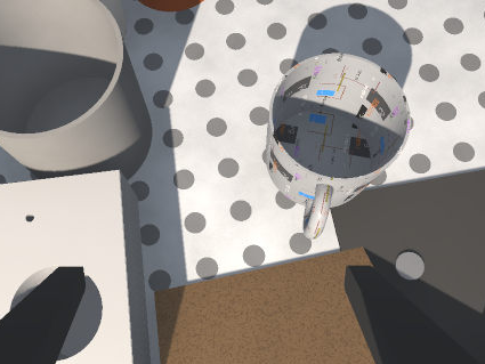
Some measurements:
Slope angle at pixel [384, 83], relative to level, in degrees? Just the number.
88
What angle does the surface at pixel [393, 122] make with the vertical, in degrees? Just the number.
2
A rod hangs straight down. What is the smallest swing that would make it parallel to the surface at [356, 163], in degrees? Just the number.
90
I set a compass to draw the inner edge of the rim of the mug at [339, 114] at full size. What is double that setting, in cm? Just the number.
7.9
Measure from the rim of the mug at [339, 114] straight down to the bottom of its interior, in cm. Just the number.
6.6
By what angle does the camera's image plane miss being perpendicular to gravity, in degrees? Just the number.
19
